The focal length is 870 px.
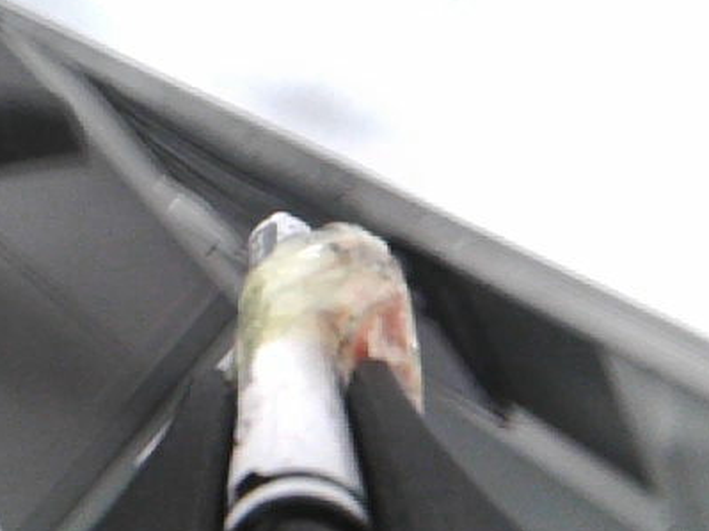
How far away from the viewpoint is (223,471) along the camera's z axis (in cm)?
8.9

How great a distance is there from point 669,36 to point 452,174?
4.18 inches

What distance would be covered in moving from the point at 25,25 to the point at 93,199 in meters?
0.583

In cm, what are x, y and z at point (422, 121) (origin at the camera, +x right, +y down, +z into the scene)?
(2.8, -6.1, 36.6)

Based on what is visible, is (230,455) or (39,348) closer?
(230,455)

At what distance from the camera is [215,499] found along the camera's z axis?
85 millimetres

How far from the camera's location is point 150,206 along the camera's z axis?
1.207 meters

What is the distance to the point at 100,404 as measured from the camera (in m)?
1.386

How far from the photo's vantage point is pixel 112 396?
1396 mm

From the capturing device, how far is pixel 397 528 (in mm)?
78

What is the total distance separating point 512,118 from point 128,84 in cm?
29.4

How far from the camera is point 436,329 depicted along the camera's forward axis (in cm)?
64.5

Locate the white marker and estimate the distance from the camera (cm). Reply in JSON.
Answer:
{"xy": [292, 412], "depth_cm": 9.4}

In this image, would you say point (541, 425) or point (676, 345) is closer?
point (676, 345)

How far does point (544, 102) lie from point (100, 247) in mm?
1020

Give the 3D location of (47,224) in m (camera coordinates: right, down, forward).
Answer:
(-0.422, -0.055, 1.167)

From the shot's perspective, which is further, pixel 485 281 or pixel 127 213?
pixel 127 213

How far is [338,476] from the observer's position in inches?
3.38
